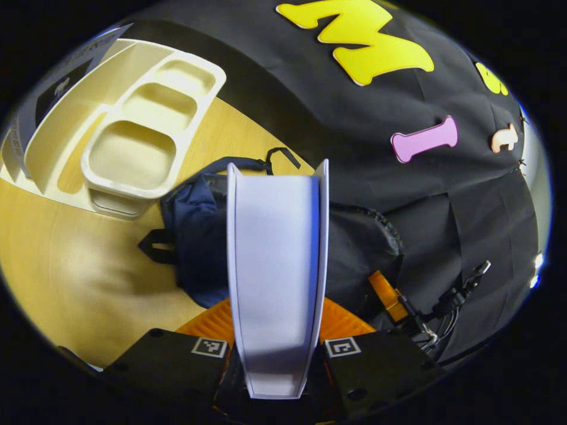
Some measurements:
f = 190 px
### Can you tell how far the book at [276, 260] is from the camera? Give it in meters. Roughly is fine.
0.09 metres

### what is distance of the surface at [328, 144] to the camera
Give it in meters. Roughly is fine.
0.59 metres

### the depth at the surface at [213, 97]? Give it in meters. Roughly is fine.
0.19 metres

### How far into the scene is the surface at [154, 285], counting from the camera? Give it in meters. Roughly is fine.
0.21 metres

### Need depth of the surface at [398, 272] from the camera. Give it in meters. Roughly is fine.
0.24 metres

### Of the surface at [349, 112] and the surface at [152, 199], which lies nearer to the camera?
the surface at [152, 199]

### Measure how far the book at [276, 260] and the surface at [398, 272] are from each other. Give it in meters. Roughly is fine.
0.26 metres

